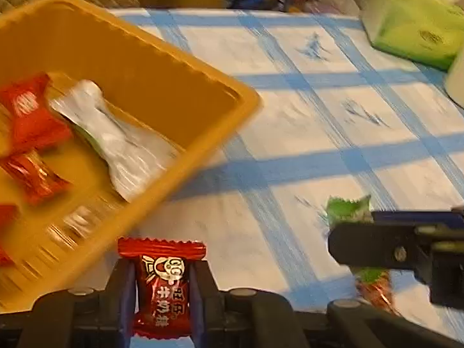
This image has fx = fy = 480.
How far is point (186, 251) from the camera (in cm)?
15.2
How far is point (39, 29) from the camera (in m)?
0.396
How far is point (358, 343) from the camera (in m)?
0.075
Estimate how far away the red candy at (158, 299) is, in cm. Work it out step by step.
Physical size ≈ 3.2 cm
Edge pixels: (156, 339), (162, 239)
Size in the image = √((162 - 156)² + (339 - 239)²) = 100 px
Depth = focal length · physical size / size in the image = 480 · 3.2 / 100 = 15.4 cm
